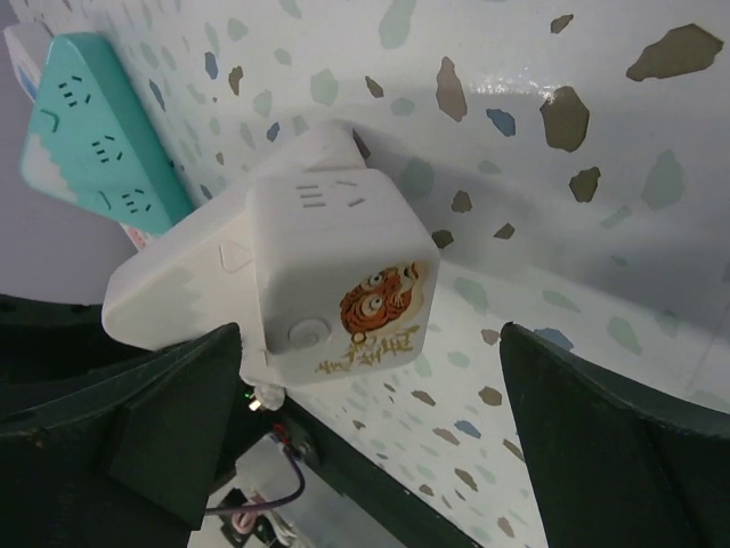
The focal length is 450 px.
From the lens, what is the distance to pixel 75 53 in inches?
11.65

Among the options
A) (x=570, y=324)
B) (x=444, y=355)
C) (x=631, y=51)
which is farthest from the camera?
(x=444, y=355)

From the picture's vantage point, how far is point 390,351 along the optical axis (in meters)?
0.15

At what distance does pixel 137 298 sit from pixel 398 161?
12.2 centimetres

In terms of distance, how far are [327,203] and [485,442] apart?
17.9 centimetres

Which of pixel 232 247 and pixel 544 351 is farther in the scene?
pixel 232 247

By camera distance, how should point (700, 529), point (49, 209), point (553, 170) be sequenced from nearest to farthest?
point (700, 529) < point (553, 170) < point (49, 209)

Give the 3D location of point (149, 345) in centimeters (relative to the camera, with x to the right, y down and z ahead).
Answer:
(-10.2, 2.9, 20.4)

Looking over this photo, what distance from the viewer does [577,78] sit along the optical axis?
0.405 ft

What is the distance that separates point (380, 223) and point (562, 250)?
0.07 metres

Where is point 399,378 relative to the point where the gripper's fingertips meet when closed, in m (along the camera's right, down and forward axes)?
(0.018, 0.044, 0.136)

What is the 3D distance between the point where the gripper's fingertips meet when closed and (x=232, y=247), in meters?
0.07

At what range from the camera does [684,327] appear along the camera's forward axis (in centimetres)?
14.0

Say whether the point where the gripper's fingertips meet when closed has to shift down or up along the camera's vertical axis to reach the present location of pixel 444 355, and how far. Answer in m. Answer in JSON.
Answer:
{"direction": "down", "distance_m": 0.022}

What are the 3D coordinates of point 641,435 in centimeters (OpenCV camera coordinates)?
(4.2, 2.4, 7.0)

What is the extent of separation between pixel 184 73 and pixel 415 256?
0.22 metres

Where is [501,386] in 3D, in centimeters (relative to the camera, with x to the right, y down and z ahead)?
(6.2, 5.1, 21.9)

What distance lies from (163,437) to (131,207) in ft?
1.01

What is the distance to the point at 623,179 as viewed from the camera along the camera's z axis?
13.0cm

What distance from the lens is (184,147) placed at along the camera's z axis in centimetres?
32.3

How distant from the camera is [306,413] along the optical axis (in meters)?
0.46

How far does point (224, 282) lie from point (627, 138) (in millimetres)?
152

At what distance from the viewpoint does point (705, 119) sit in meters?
0.11

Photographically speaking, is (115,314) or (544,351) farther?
(115,314)

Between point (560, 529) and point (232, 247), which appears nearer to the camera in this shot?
point (560, 529)

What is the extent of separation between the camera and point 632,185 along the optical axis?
12.9 cm

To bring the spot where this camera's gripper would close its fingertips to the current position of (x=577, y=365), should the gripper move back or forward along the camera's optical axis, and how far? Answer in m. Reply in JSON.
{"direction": "back", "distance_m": 0.045}
